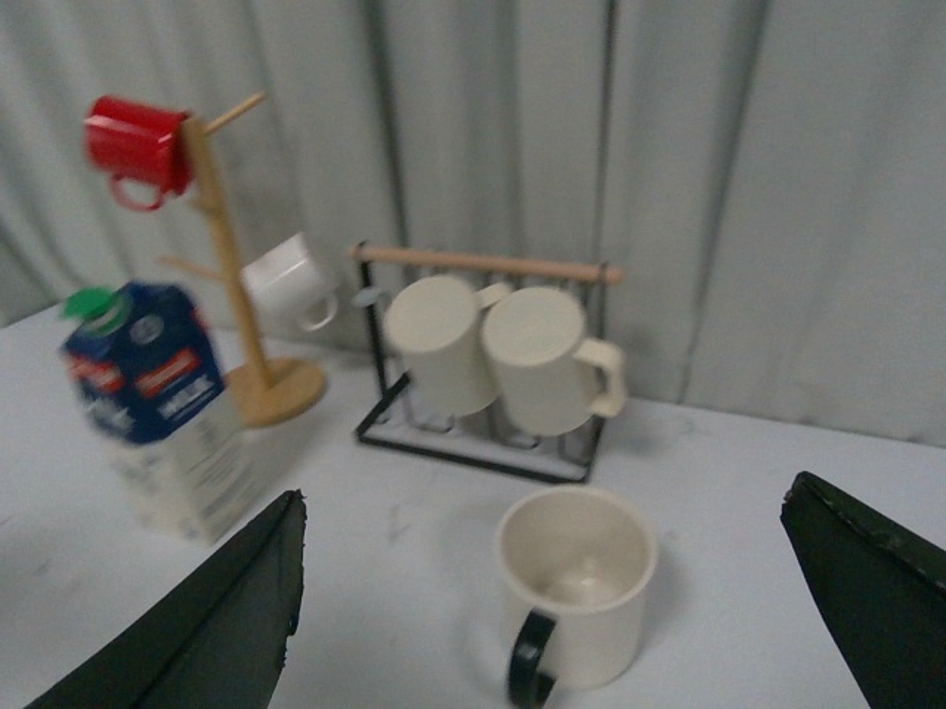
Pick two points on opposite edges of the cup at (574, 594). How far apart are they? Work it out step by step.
Actual span ≈ 7.7 cm
Edges: (505, 600), (645, 588)
Span in pixels = sqrt((645 - 505)^2 + (600 - 588)^2) = 141 px
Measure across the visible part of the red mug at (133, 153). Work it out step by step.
Actual span ≈ 8.0 cm
Edges: (87, 154), (186, 152)
Span in pixels = sqrt((186 - 87)^2 + (154 - 152)^2) = 99 px
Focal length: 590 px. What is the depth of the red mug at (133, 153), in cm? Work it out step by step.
Depth = focal length * actual span / span in pixels = 590 * 8.0 / 99 = 47.7 cm
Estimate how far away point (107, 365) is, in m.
0.378
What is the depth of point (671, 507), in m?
0.480
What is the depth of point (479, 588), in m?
0.422
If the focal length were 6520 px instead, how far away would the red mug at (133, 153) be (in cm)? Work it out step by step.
Depth = focal length * actual span / span in pixels = 6520 * 8.0 / 99 = 526.9 cm
